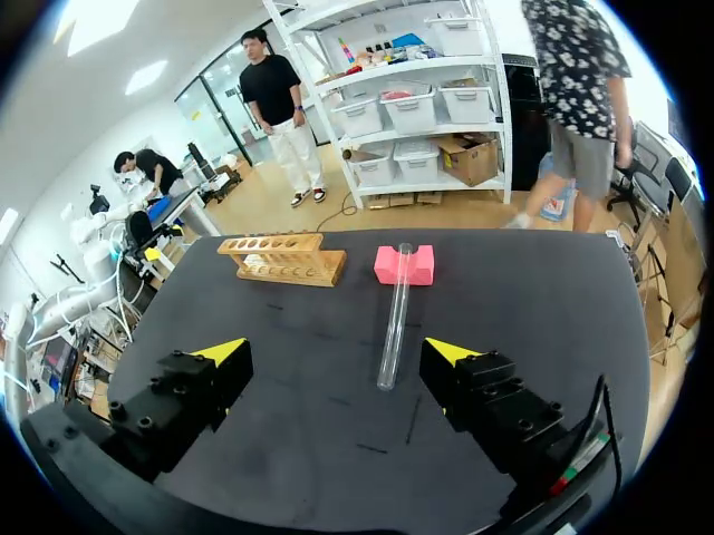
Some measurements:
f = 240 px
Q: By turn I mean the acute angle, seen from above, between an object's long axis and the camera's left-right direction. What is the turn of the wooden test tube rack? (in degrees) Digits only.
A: 12
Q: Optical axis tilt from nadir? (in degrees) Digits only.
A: 44
